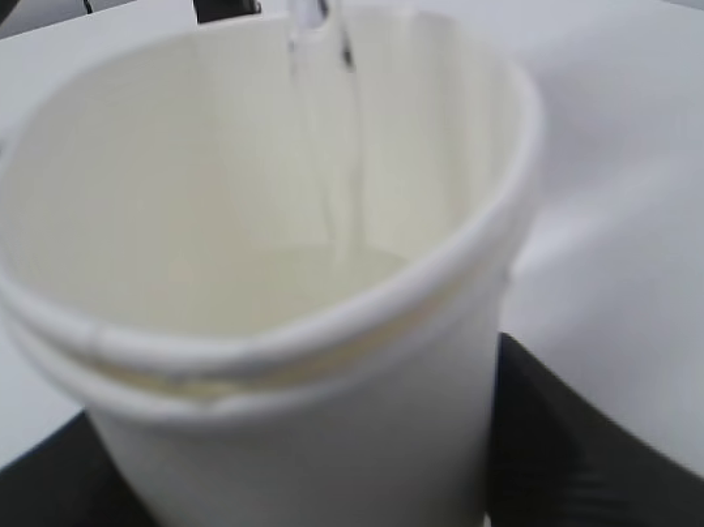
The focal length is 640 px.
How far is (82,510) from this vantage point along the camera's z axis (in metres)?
0.071

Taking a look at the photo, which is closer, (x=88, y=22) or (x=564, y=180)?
(x=564, y=180)

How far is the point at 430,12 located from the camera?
1.576 feet

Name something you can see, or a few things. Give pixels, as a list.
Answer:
- cup (272, 341)
- water (329, 105)

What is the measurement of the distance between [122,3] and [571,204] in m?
0.560

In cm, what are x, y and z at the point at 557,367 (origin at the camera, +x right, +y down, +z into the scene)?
(6.3, 3.2, 20.1)

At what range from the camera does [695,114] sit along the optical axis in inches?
12.06

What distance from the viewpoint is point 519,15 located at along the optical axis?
1.460 feet

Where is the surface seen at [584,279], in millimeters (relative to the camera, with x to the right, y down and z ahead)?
(82, 6, 230)

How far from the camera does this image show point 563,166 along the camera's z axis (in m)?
0.289

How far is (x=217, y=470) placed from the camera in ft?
0.237

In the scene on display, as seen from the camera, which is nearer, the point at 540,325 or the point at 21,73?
the point at 540,325

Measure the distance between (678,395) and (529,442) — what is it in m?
0.118

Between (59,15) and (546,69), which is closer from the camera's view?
(546,69)

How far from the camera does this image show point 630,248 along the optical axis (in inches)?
9.43

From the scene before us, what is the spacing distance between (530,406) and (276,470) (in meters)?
0.039

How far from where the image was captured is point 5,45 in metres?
0.597

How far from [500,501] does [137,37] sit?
1.773 ft
